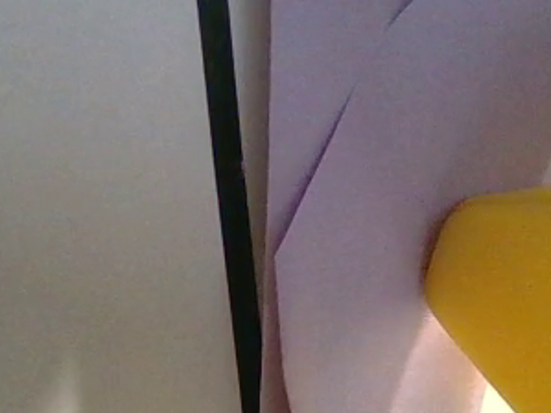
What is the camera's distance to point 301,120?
0.281ft

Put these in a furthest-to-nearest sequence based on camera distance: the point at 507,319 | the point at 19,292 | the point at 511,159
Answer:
the point at 511,159
the point at 507,319
the point at 19,292

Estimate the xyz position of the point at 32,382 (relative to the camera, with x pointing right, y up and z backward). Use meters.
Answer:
(-0.022, -0.016, -0.067)

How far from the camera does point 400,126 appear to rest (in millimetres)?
96

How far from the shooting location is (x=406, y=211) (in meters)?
0.10

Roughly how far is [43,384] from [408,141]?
5.6cm

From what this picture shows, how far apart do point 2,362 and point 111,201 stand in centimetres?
1.8

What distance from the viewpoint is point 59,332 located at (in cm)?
6.8

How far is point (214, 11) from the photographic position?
7.7cm

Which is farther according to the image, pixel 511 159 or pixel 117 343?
pixel 511 159

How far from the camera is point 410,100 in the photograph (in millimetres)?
97

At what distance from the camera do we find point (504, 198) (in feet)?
0.32

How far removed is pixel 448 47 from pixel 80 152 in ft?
0.18

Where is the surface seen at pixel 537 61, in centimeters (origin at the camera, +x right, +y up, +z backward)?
(4.1, 2.3, -11.6)

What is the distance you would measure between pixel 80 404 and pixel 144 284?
1.3cm

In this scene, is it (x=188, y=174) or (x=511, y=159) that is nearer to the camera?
(x=188, y=174)

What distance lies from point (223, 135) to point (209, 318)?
2.0 centimetres

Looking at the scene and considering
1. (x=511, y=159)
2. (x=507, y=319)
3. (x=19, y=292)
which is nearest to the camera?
(x=19, y=292)

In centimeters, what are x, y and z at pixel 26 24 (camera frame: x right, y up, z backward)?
(-2.1, 1.5, -6.4)

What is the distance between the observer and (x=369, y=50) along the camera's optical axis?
92 mm

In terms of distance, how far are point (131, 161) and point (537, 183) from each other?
7.5 centimetres

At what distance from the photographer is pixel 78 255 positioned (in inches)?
2.71
